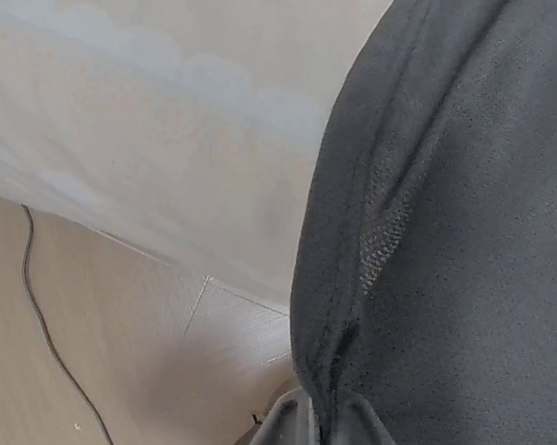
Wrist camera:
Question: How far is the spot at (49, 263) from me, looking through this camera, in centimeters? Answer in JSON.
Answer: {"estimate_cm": 60.1}

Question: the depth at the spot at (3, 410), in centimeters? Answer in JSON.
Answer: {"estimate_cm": 56.7}

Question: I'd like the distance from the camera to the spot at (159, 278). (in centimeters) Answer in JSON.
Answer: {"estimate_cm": 62.8}

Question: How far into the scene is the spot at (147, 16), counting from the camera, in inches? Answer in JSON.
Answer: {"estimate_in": 4.9}

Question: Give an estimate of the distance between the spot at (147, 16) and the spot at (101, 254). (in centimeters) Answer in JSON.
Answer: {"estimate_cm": 59.6}

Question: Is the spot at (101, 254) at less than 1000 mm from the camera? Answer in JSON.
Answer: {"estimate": true}

